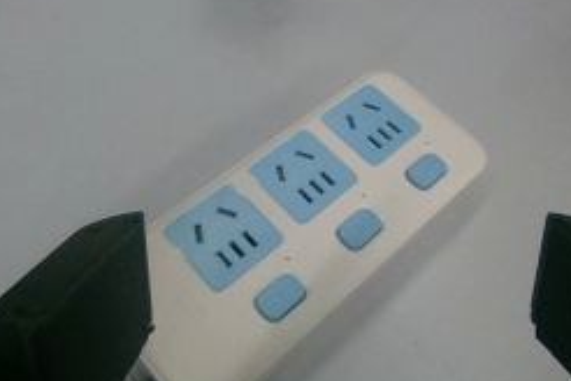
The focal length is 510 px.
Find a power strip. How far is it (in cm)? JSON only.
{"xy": [270, 245], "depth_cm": 19.4}
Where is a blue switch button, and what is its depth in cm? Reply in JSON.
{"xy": [425, 173], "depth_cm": 21.4}
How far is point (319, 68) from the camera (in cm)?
27.8
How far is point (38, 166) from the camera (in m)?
0.236
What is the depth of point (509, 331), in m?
0.217
